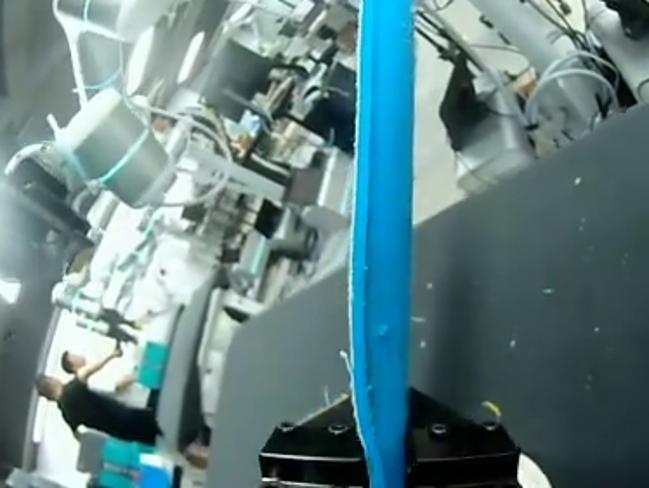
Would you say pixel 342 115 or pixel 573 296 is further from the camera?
pixel 342 115

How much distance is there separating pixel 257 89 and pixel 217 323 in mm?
1497

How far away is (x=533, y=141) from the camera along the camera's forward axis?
2.781 ft

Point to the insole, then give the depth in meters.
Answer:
(380, 183), 0.068 meters

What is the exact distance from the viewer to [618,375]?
0.112m

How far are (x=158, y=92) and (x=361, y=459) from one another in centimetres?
521.0

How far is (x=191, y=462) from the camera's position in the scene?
3.630ft

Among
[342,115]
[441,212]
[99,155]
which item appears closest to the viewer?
[441,212]

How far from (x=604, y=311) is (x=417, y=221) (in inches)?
58.77

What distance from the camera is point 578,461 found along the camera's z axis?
4.33 inches

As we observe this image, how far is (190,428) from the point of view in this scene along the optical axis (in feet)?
3.598

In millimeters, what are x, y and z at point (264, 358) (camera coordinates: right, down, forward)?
(-89, 161, 501)

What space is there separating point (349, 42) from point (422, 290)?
14.042 feet

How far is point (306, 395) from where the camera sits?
35.2 cm

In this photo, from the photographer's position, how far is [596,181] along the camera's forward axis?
160mm

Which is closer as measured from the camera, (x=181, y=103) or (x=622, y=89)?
(x=622, y=89)

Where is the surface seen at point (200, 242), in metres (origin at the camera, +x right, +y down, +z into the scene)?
(-1.398, -0.030, 3.958)

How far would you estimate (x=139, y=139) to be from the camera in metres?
0.452
